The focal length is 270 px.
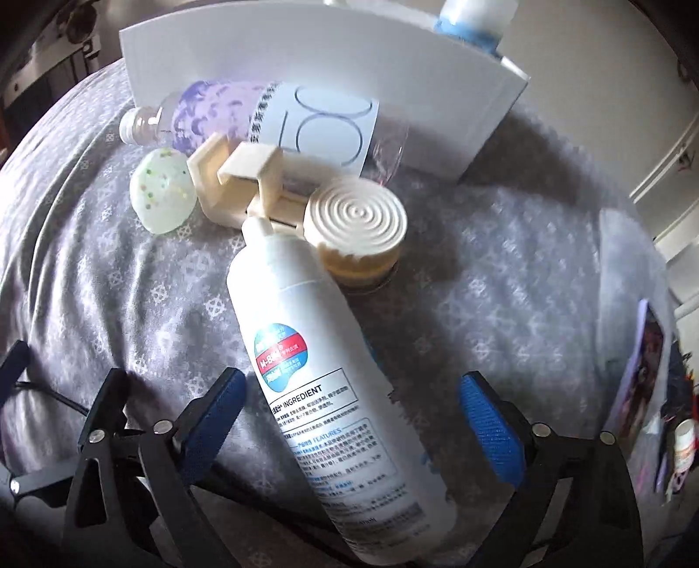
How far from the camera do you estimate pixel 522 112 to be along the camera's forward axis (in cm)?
28.4

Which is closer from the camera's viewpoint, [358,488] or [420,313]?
[358,488]

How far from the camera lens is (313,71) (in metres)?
0.10

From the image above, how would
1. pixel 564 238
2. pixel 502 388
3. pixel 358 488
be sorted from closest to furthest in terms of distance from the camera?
pixel 358 488
pixel 502 388
pixel 564 238

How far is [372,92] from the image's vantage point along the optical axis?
0.11m

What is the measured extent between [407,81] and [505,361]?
0.15 meters

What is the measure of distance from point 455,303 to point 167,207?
0.488 ft

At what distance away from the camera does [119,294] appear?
0.331ft

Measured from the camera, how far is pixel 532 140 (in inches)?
9.31

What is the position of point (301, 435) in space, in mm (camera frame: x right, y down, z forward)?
(-13, 38, 67)

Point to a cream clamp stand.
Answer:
(245,184)

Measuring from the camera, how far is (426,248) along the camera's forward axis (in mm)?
136

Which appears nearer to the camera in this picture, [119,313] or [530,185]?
[119,313]

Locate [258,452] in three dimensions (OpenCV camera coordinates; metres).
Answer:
(-0.037, 0.062, 0.092)

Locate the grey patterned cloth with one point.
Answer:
(109, 280)

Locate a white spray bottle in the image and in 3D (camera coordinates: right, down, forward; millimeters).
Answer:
(315, 376), at (-9, 20, 68)

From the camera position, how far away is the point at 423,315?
0.393 ft

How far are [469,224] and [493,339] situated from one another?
7.1 centimetres

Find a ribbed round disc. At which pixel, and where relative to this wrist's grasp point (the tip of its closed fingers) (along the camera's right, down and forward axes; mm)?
(356, 219), offset (1, -65, -33)

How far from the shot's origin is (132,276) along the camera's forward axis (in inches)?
4.18

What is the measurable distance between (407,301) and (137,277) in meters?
0.14
